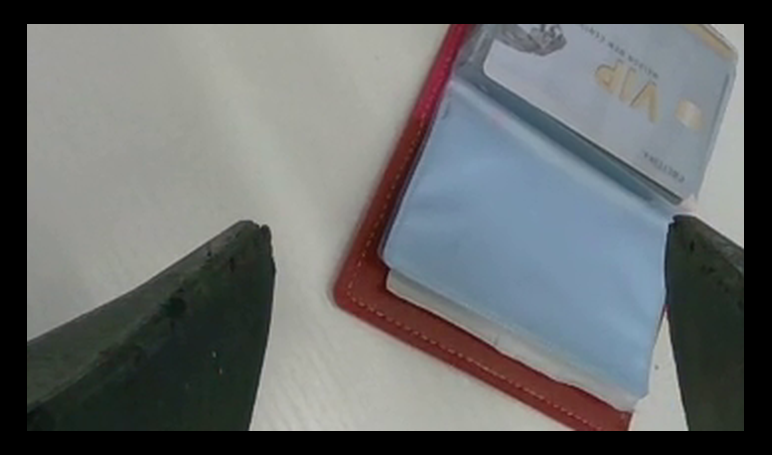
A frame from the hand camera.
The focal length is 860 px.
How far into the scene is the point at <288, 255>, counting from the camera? 22.7 centimeters
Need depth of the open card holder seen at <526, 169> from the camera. 25.3 centimeters
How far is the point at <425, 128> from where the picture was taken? 24.7 centimeters
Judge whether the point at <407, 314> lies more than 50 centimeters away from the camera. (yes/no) No
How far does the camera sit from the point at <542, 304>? 24.7 centimeters
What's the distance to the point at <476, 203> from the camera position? 24.3 centimeters
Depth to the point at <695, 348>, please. 12.6 centimeters
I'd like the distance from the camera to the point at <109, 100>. 21.2 centimeters
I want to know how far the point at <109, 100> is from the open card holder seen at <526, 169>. 11.6 centimeters
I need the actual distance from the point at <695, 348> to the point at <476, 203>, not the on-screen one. 12.2 centimeters
